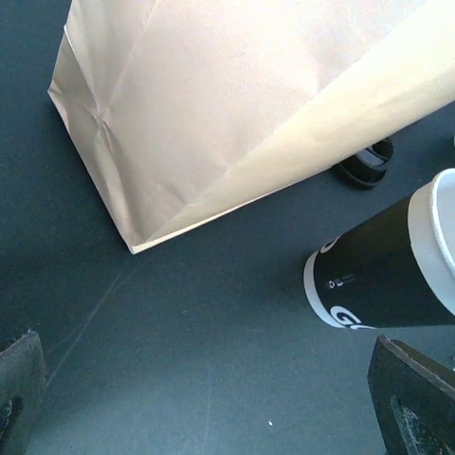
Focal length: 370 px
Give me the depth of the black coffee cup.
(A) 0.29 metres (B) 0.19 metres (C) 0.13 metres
B
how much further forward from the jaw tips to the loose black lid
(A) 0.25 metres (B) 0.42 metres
A
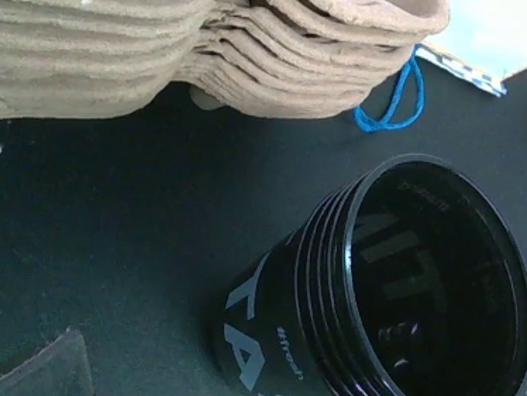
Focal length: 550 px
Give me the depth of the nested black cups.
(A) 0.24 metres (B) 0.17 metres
A
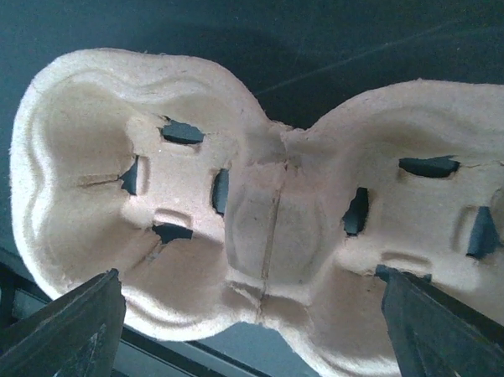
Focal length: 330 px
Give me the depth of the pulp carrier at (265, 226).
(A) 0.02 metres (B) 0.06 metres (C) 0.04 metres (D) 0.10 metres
D
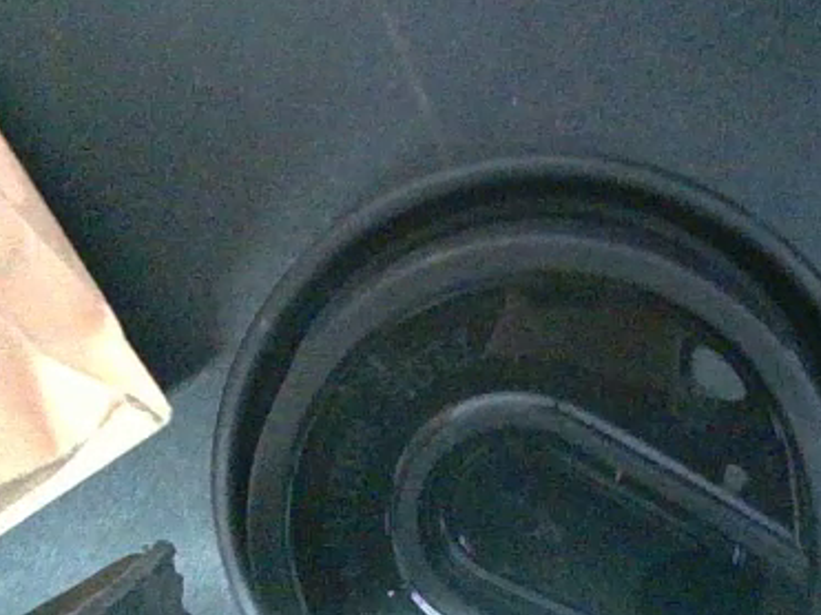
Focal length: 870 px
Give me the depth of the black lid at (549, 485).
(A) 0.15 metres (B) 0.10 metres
B
